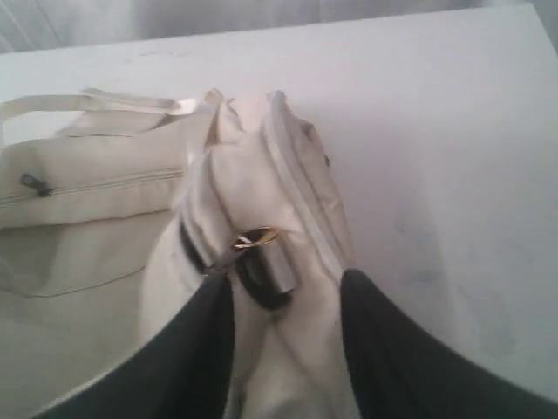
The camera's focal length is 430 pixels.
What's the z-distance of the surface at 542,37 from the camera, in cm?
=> The distance from the camera to the surface at 542,37 is 50.6 cm.
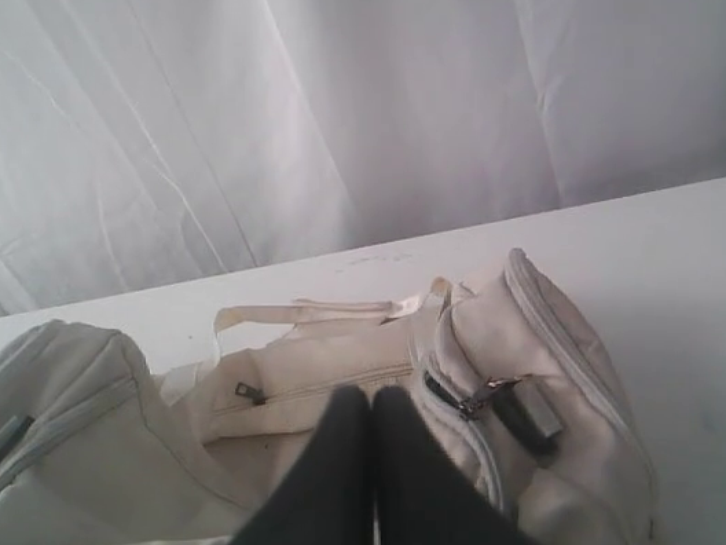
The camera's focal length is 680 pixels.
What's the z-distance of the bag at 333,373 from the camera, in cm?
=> The distance from the camera to the bag at 333,373 is 57.5 cm.
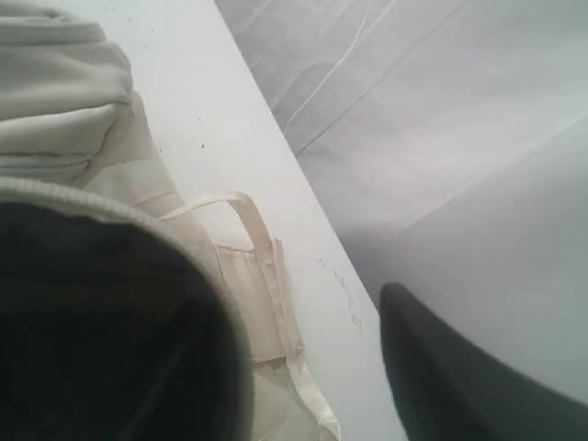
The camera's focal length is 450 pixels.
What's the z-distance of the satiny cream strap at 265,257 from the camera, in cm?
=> The distance from the camera to the satiny cream strap at 265,257 is 44.4 cm.
